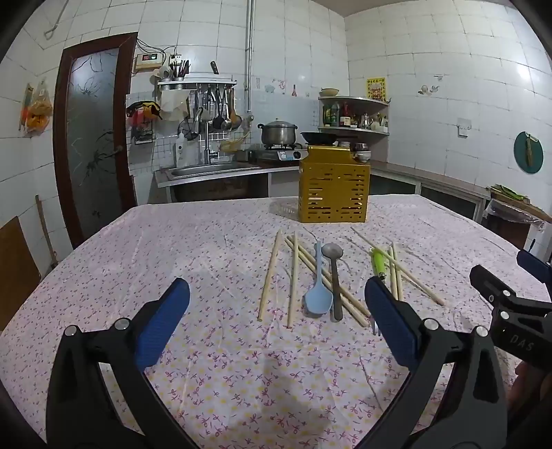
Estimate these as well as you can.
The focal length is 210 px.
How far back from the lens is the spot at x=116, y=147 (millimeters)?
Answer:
1095
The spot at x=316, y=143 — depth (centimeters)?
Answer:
161.1
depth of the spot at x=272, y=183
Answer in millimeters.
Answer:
1241
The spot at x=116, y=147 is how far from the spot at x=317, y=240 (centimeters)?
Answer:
147.1
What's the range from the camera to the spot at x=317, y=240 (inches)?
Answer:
14.7
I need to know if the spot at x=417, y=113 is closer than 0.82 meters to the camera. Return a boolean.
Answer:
False
